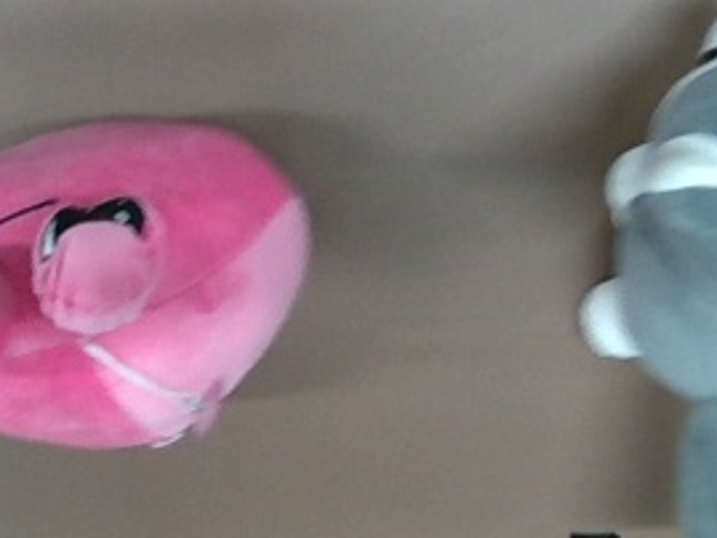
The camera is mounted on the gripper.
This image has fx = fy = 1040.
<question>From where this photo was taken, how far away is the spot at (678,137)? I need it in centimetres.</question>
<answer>About 37.8 cm</answer>
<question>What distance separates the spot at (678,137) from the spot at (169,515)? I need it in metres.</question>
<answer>About 0.360 m</answer>
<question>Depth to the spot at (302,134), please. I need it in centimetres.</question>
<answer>About 52.1 cm</answer>
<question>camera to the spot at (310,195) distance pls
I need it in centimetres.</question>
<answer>About 53.1 cm</answer>
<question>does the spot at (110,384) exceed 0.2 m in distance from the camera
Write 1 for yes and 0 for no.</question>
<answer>1</answer>
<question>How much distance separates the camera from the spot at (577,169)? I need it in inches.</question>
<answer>About 20.6 in</answer>
